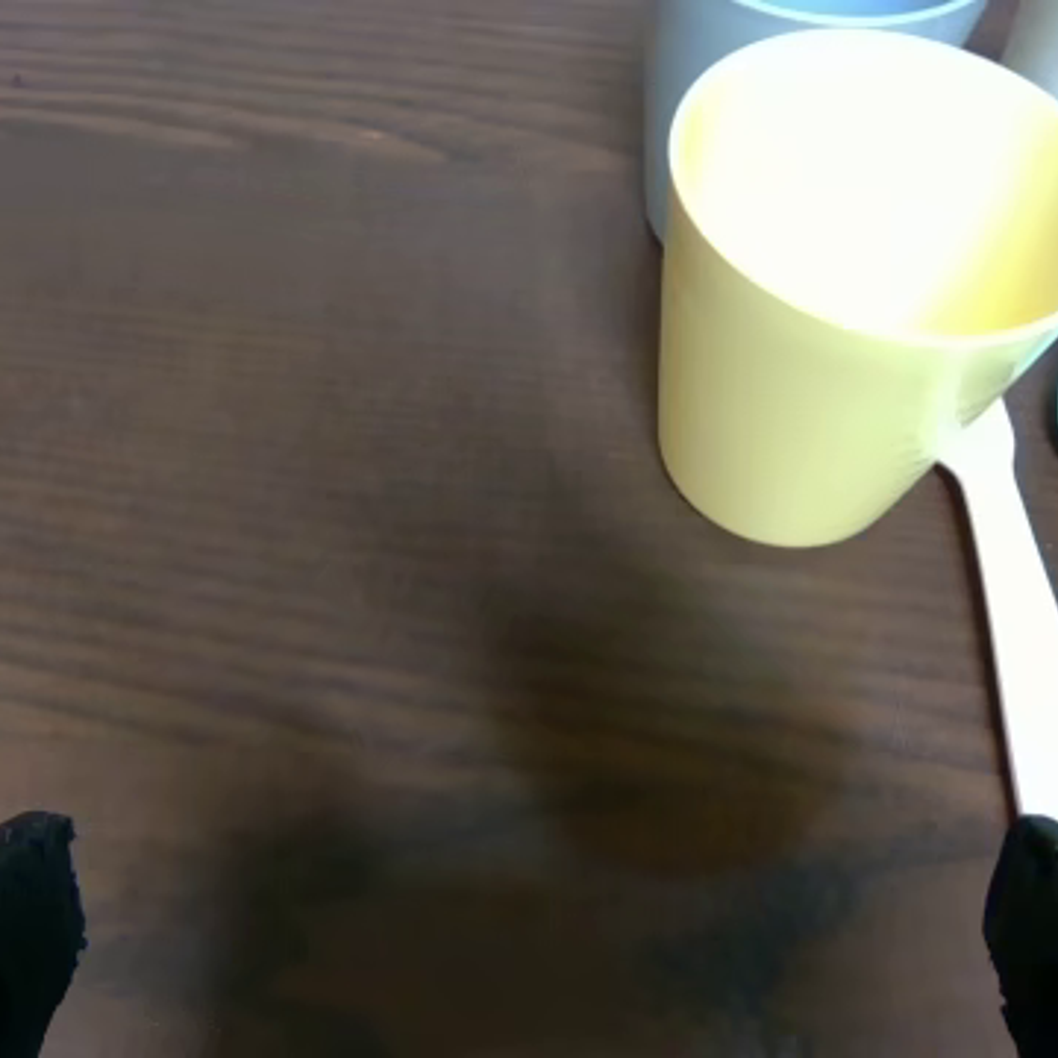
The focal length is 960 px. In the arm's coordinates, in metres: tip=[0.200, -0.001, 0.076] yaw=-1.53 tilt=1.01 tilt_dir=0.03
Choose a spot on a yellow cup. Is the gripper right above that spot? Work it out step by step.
Yellow cup: pixel (889, 236)
Spot straight below the gripper: (501, 979)
Error right in the image ~ 0.080 m
Error up in the image ~ 0.141 m
Image right, in the arm's axes = (cos(yaw), sin(yaw)) = (cos(-1.53), sin(-1.53)) = (0.041, -0.999)
Image up, in the arm's axes = (-sin(yaw), cos(yaw)) = (0.999, 0.041)
Move = error right * image right + error up * image up = 0.080 * (0.041, -0.999) + 0.141 * (0.999, 0.041) = (0.144, -0.074) m
Target = tip + move = (0.200, -0.001) + (0.144, -0.074) = (0.344, -0.075) m
Length of the move = sqrt(0.144**2 + (-0.074)**2) = 0.162 m
Lined up (within 0.02 m)? 0.162 >= 0.02, so no
